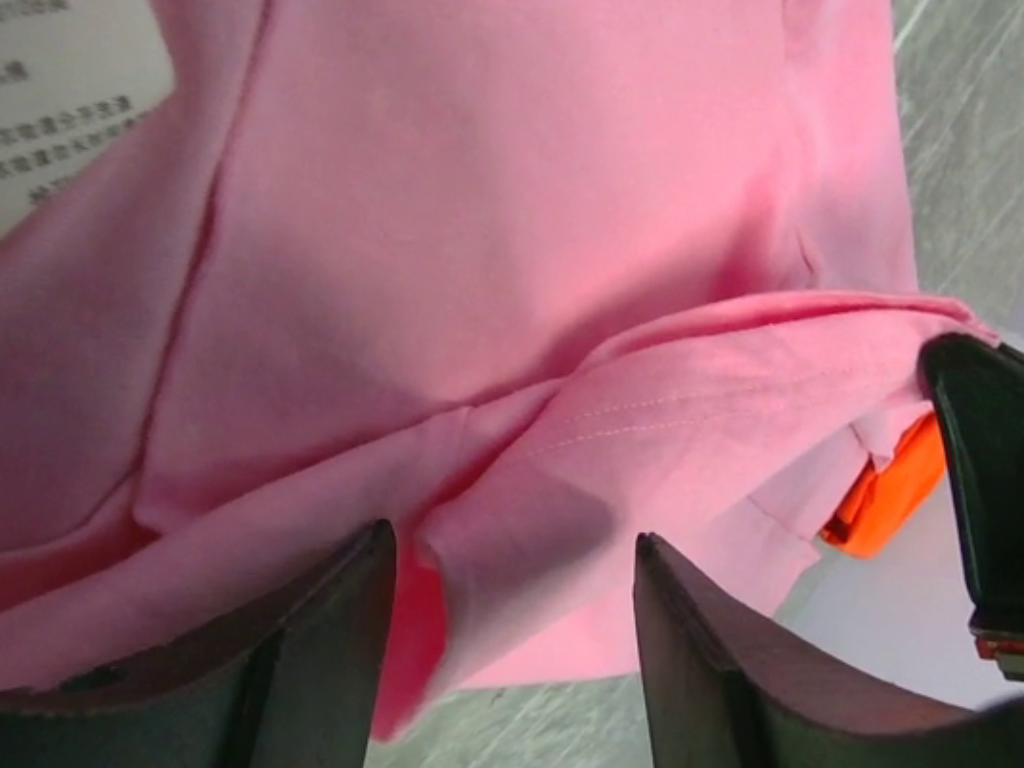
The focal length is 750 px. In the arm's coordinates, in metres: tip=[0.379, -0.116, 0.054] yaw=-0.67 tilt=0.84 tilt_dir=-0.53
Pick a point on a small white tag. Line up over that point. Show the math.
Small white tag: at (44, 77)
Spot straight below the gripper: (423, 478)
Offset right in the picture ≈ -0.037 m
Offset up in the picture ≈ 0.089 m
Picture right, in the arm's axes = (cos(yaw), sin(yaw)) = (cos(-0.67), sin(-0.67)) = (0.784, -0.621)
Picture up, in the arm's axes = (-sin(yaw), cos(yaw)) = (0.621, 0.784)
Move = offset right × picture right + offset up × picture up = -0.037 × (0.784, -0.621) + 0.089 × (0.621, 0.784) = (0.026, 0.093) m
New position = tip + move = (0.379, -0.116) + (0.026, 0.093) = (0.405, -0.023) m
Distance to move = √(0.026² + 0.093²) = 0.097 m
Lined up already (within 0.02 m)? 0.097 ≥ 0.02, so no
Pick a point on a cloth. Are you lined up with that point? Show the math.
Cloth: at (517, 278)
Spot straight below the gripper: (423, 478)
Offset right in the picture ≈ 0.038 m
Offset up in the picture ≈ 0.030 m
Picture right, in the arm's axes = (cos(yaw), sin(yaw)) = (cos(-0.67), sin(-0.67)) = (0.784, -0.621)
Picture up, in the arm's axes = (-sin(yaw), cos(yaw)) = (0.621, 0.784)
Move = offset right × picture right + offset up × picture up = 0.038 × (0.784, -0.621) + 0.030 × (0.621, 0.784) = (0.048, 0.000) m
New position = tip + move = (0.379, -0.116) + (0.048, 0.000) = (0.427, -0.116) m
Distance to move = √(0.048² + 0.000²) = 0.048 m
Lined up (within 0.02 m)? 0.048 ≥ 0.02, so no
